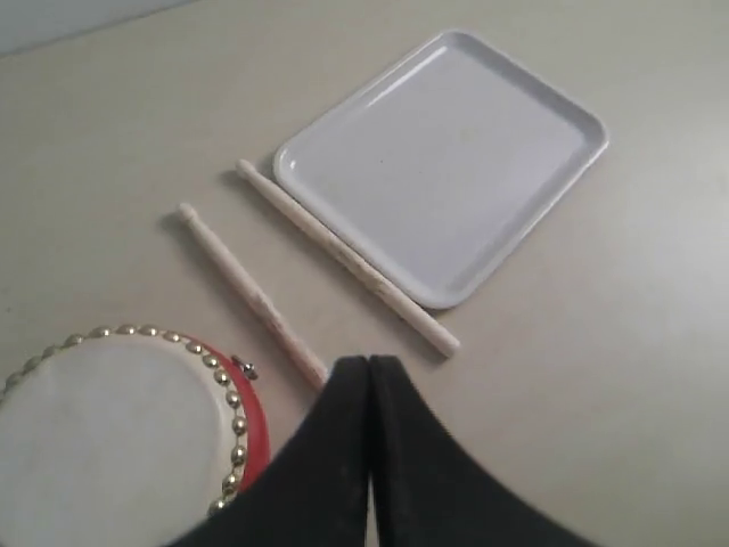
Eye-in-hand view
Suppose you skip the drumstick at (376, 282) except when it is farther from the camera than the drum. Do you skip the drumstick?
no
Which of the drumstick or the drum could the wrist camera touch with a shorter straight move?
the drum
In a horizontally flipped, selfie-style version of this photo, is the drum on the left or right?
right
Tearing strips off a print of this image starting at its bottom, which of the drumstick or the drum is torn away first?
the drum
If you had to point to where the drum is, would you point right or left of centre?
left
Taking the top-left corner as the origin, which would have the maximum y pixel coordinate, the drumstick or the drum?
the drum
